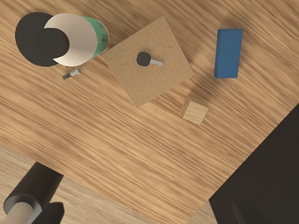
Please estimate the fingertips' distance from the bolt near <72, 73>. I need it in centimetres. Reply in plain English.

The distance separating the bolt near <72, 73> from the fingertips is 36.7 centimetres.

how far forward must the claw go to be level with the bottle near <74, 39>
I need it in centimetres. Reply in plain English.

Along the tool axis, the bottle near <74, 39> sits beyond the tool tip by 18.2 centimetres.

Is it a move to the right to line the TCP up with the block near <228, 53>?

Yep

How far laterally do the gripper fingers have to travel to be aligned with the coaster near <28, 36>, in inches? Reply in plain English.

The sideways correction needed to align the end effector with the coaster near <28, 36> is 8.3 inches to the left.

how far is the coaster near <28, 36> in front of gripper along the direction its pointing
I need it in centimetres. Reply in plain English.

To be level with the coaster near <28, 36>, the gripper must still advance 34.6 centimetres.

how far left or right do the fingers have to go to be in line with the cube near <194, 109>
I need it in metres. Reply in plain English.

Measured left/right from the fingertips, the cube near <194, 109> sits 0.090 metres to the right.

